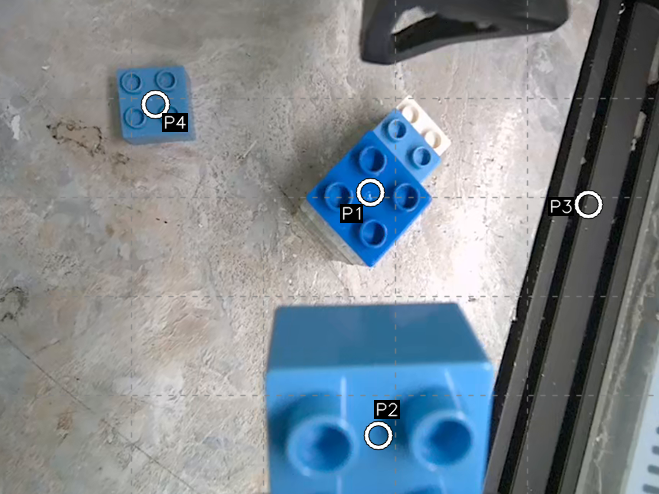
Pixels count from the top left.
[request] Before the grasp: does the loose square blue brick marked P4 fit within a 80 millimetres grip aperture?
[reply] Yes.
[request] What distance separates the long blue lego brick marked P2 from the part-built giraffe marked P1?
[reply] 201 millimetres.
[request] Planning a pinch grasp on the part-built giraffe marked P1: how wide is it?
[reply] 48 millimetres.
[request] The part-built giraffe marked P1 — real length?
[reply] 89 millimetres.
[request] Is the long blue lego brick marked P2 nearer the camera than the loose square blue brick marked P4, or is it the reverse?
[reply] The long blue lego brick.
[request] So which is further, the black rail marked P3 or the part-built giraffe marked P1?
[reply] The black rail.
